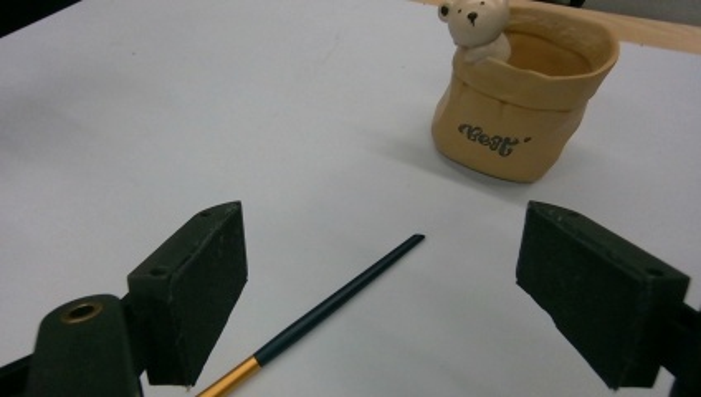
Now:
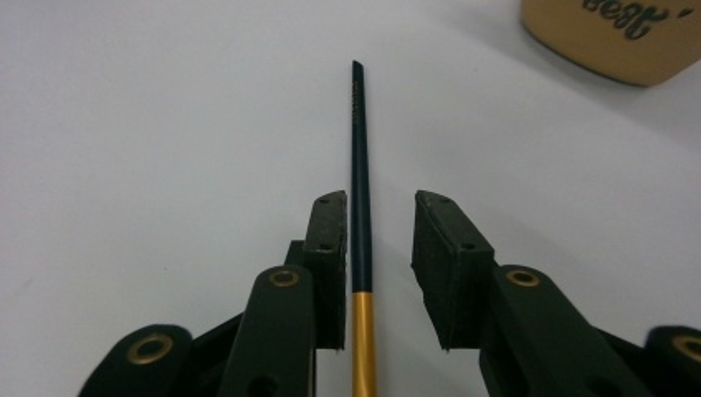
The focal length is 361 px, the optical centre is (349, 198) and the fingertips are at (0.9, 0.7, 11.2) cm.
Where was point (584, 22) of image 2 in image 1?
[472, 147]
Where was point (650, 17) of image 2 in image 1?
[509, 143]
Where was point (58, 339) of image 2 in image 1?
out of view
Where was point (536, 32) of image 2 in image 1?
[446, 153]
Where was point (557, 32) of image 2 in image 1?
[459, 153]
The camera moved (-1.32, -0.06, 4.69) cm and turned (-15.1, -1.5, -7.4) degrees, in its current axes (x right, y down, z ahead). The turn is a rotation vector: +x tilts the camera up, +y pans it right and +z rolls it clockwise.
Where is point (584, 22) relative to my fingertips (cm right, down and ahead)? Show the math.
In image 1: (472, 147)
Lens distortion: small
Without the rotation = (472, 147) rotated by (15.1, 1.5, 7.4) degrees = (504, 62)
Shift in x = 504 - 584 = -80 px
Pixels from centre = 504 - 349 = 155 px
Depth = (focal length × move right - pixels from centre × move ahead) / shift = (361 × (-1.32) - 155 × 4.69) / (-80) = (-476.52 - 726.95) / (-80) = -1203.47 / (-80) = 15.0 cm
Right of the camera ≈ 9.9 cm
Down from the camera ≈ -7.4 cm
From the fingertips = (right, down, depth) - fingertips = (9.9, -7.4, 15.0) - (0.9, 0.7, 11.2) = (9.0, -8.1, 3.8) cm
Between the fingers? no
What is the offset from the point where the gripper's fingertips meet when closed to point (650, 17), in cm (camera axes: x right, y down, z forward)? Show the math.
In image 1: (509, 143)
Lens distortion: small
Without the rotation = (509, 143) rotated by (15.1, 1.5, 7.4) degrees = (545, 62)
Shift in x = 545 - 650 = -105 px
Pixels from centre = 545 - 349 = 196 px
Depth = (focal length × move right - pixels from centre × move ahead) / shift = (361 × (-1.32) - 196 × 4.69) / (-105) = (-476.52 - 919.24) / (-105) = -1395.76 / (-105) = 13.3 cm
Right of the camera = (x - centre x) × depth / focal length = (650 - 349) × 13.3 / 361 = 11.1 cm
Down from the camera = (y - centre y) × depth / focal length = (17 - 198) × 13.3 / 361 = -6.7 cm
From the fingertips = (right, down, depth) - fingertips = (11.1, -6.7, 13.3) - (0.9, 0.7, 11.2) = (10.2, -7.4, 2.1) cm
Between the fingers? no
